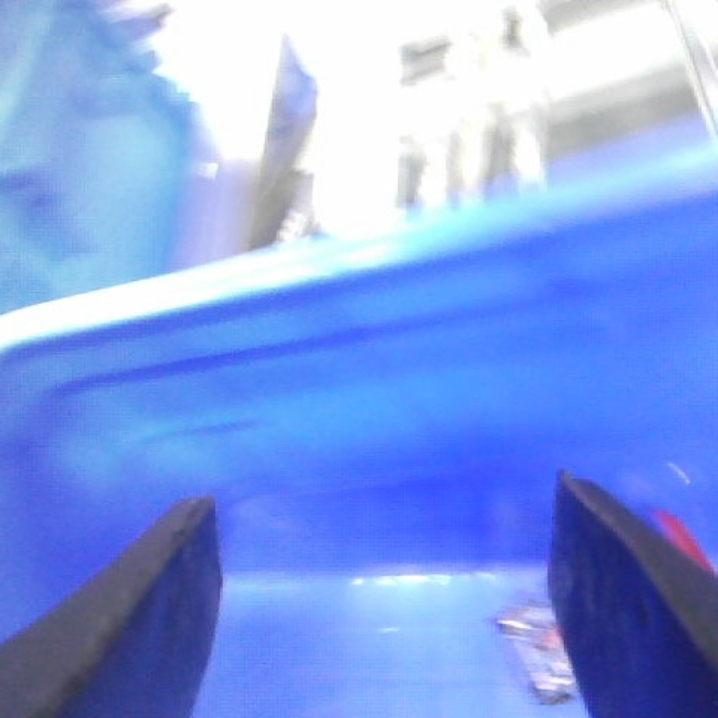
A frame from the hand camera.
1. From the fingertips, how far forward (along the gripper axis) is the blue bin seen at [379, 400]? (in mm)
131 mm
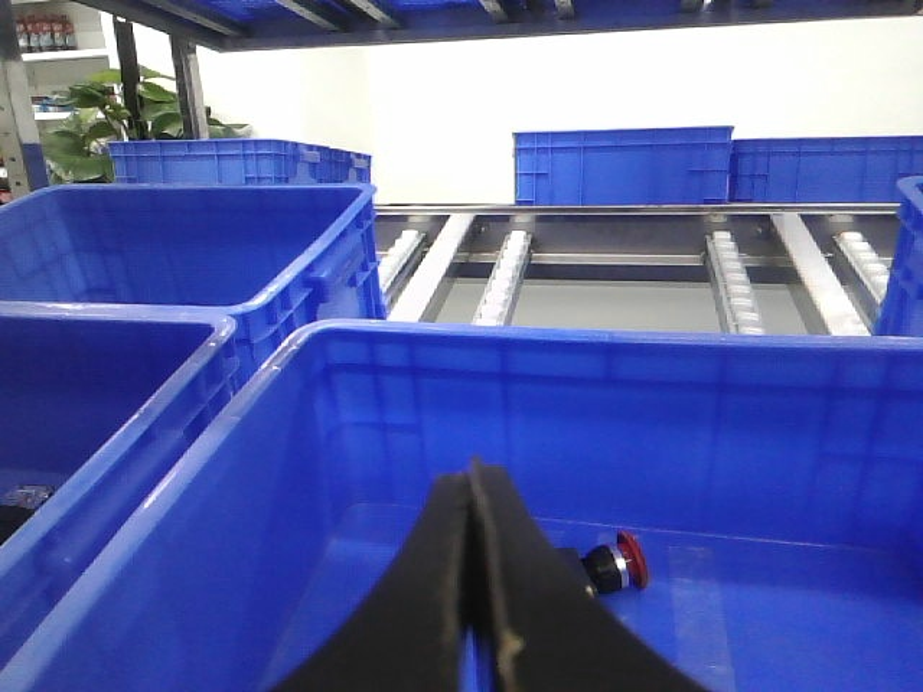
2. From the fingertips, how far forward (along the gripper axis) is the blue bin seen at [760, 460]? (in mm)
293 mm
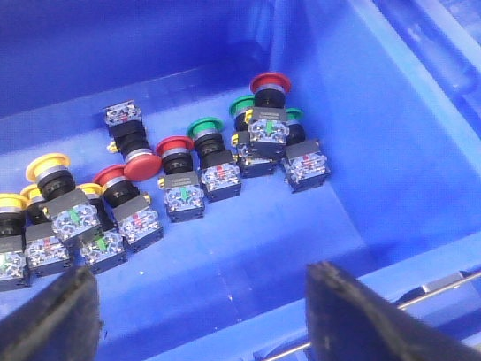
3. From the fingertips, how far forward (along the gripper axis) is the blue bin seen at [18, 77]? (in mm)
333 mm
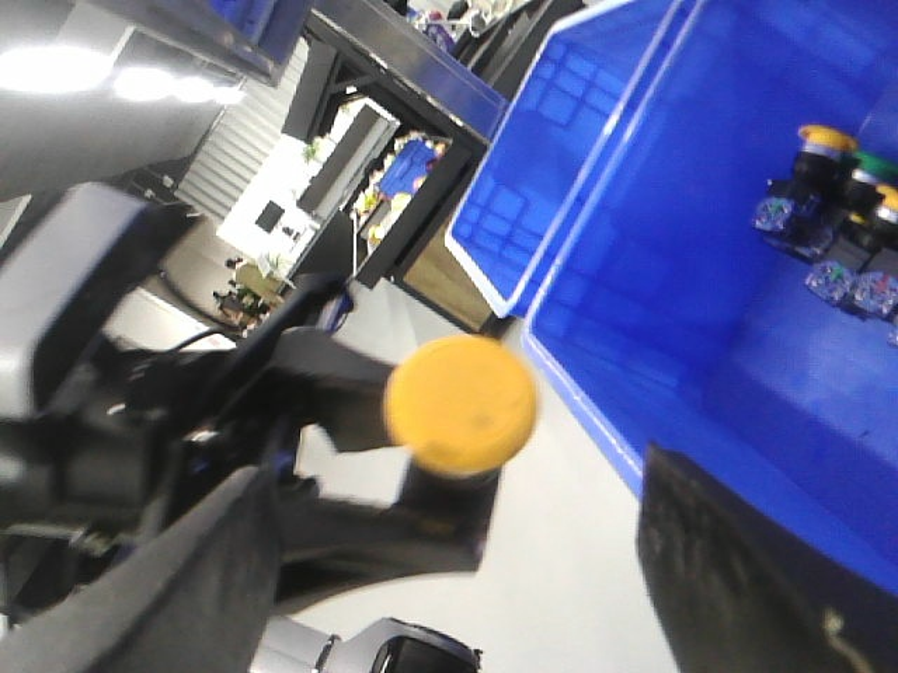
4. From the fingertips, how far forward (along the gripper axis) is the yellow button seen at [459, 400]? (in mm)
57 mm
